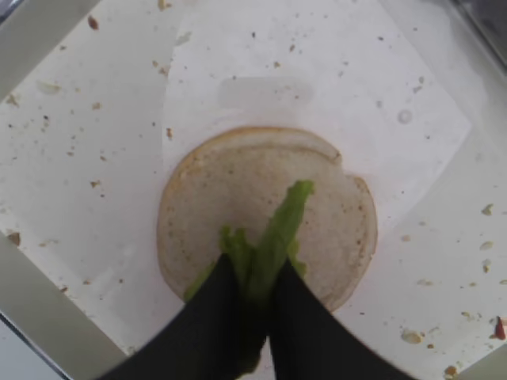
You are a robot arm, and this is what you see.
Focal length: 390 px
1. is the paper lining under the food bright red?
No, it's white.
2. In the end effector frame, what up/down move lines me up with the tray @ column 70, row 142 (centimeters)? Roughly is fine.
up by 3 cm
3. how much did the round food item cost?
Can't tell its price from a photo.
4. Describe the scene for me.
A pale, round, flat piece of food sits on white paper in a metal-edged tray. Dark gripper fingers at the bottom are holding something green and leafy over it. Small brown and greenish crumbs are scattered around the paper.
